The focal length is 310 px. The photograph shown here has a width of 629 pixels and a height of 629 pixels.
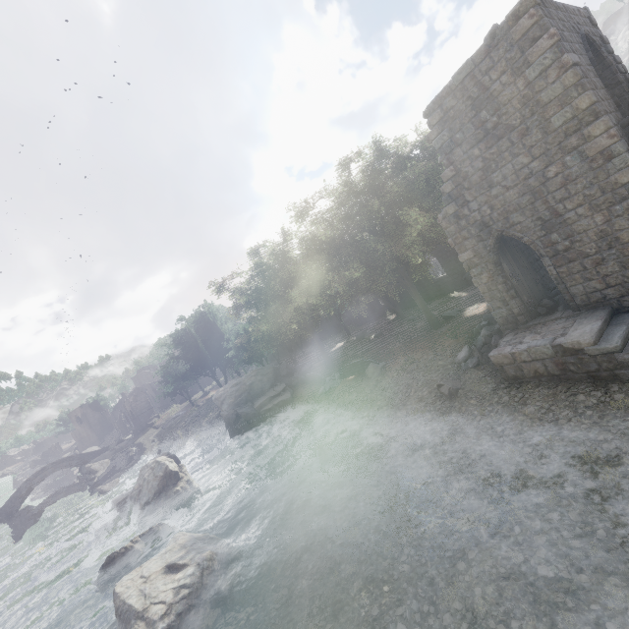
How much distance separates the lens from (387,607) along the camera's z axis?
7875 millimetres

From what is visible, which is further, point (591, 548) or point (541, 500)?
point (541, 500)

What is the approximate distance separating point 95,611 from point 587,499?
805 inches

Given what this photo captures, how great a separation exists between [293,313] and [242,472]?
37.5ft

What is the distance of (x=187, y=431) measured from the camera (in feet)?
126

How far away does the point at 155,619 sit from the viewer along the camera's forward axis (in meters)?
9.60

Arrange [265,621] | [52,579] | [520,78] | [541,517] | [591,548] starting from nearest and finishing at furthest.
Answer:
[591,548], [541,517], [265,621], [520,78], [52,579]

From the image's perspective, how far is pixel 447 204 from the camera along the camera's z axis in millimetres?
13430

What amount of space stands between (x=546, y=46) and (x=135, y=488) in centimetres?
3318

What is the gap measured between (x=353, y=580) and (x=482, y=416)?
6969 millimetres

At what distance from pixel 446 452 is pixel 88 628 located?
56.1ft

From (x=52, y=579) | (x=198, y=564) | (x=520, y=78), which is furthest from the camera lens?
(x=52, y=579)

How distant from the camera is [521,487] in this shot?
8.63 meters

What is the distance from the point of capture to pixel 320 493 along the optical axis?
13.8 m

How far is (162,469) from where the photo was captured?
2116 centimetres

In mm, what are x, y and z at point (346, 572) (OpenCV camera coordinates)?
(961, 7761, 9461)

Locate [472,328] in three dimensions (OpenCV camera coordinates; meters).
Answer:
(8.59, 0.78, 17.12)

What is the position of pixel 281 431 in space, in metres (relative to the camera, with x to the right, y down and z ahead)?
(-2.38, 8.49, 22.73)

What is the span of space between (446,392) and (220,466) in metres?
18.9

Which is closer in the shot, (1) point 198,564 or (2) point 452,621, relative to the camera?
(2) point 452,621

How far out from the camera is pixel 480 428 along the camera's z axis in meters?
11.3

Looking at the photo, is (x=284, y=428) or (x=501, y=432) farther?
(x=284, y=428)

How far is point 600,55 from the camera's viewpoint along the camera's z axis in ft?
36.0
